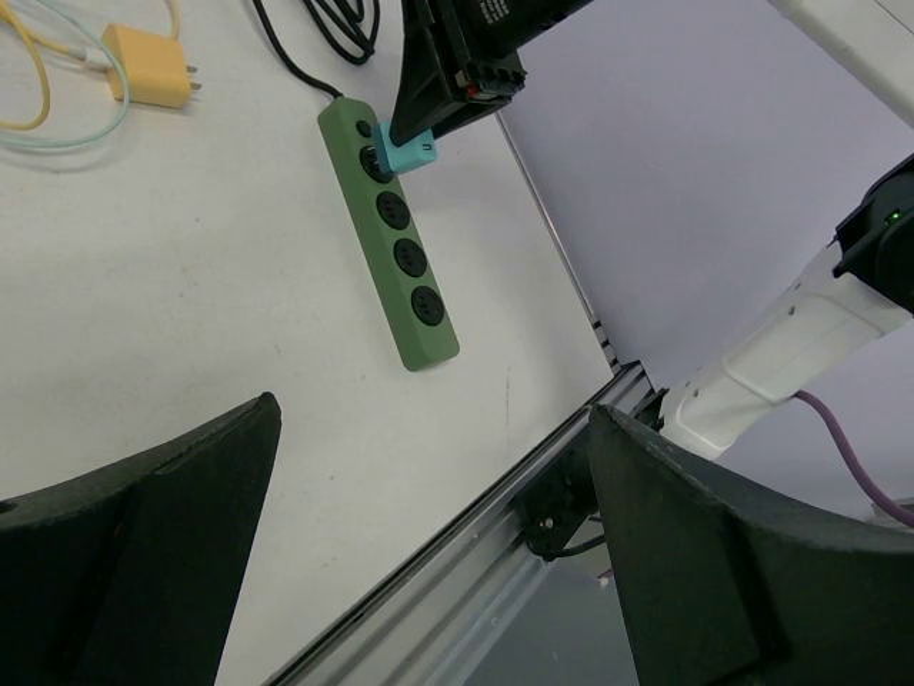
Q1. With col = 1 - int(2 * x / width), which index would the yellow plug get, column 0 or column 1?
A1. Column 1

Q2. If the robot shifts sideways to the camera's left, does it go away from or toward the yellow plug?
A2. Toward

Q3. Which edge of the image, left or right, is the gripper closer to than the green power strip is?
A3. Right

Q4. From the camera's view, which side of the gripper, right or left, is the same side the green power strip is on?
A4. Left

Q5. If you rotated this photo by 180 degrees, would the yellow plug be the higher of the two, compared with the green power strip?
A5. No

